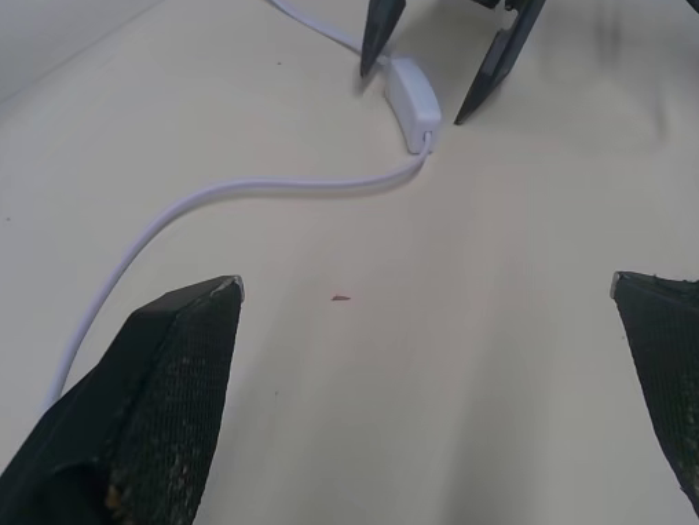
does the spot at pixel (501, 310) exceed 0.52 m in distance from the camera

no

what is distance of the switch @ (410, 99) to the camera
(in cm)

roughly 26.6 cm

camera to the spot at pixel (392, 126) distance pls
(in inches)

roughly 11.1 in

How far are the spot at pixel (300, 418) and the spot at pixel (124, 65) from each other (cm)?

roughly 24.5 cm

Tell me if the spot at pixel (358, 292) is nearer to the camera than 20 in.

yes

